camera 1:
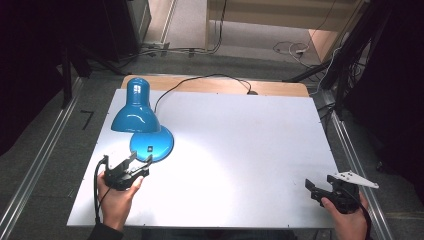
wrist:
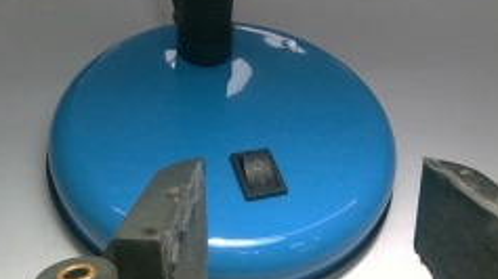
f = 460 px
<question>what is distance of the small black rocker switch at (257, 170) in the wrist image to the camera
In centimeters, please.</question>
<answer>16</answer>
